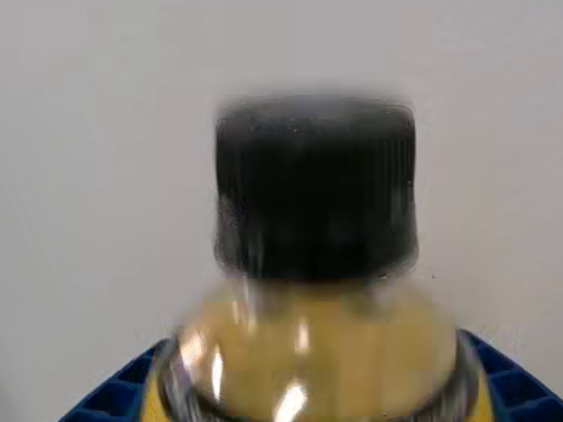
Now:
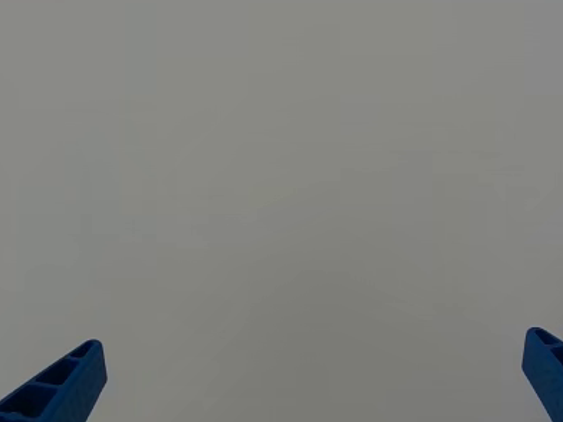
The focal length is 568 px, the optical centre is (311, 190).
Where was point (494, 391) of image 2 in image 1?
out of view
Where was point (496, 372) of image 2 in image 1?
out of view
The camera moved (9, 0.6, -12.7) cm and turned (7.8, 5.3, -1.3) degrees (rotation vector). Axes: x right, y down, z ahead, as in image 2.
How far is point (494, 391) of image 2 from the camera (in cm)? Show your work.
In image 1: out of view, so can't triangulate
Depth ≈ 24.9 cm
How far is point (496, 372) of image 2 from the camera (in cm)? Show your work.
In image 1: out of view, so can't triangulate
Depth ≈ 24.8 cm
